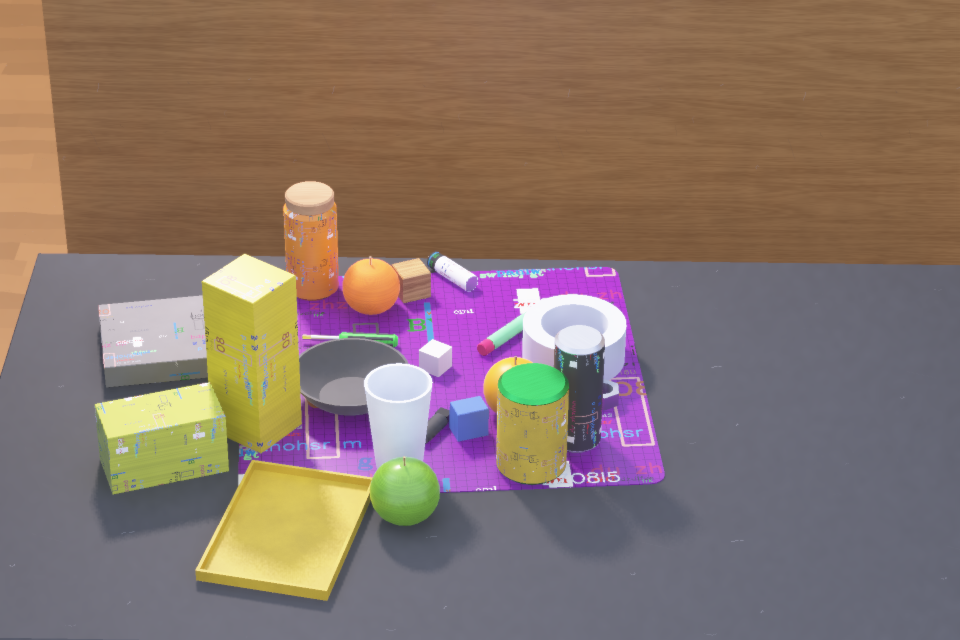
What distance separates the cup near (398, 410) from the can near (532, 423)? Answer in a sentence.
Answer: Going straight from the cup near (398, 410) to the can near (532, 423) covers 0.14 m.
How far does the camera sit from the can near (532, 423)? Answer in a sentence.
Answer: The can near (532, 423) is at a depth of 2.47 m.
Give the depth of the plug near (437, 423) relative to the camera. Answer in a sentence.
Answer: The camera sees the plug near (437, 423) at a depth of 2.58 m.
what is distance of the spot at (299, 294) to the camera
Answer in a sentence.
Answer: Measured from the camera, the spot at (299, 294) is 2.80 m away.
What's the depth to the cup near (398, 410)? Answer in a sentence.
Answer: The cup near (398, 410) has a depth from the camera of 2.46 m.
what's the real distance the plug near (437, 423) to the block near (469, 418)
Answer in a sentence.
Answer: The estimated distance from the block near (469, 418) to the plug near (437, 423) is 0.04 m.
Distance of the spot at (472, 399) relative to the spot at (895, 575)? Answer in a sentence.
Answer: The distance of the spot at (895, 575) from the spot at (472, 399) is about 0.49 m.
Would you say the block near (469, 418) sits under 1 m away from the camera?
Answer: No.
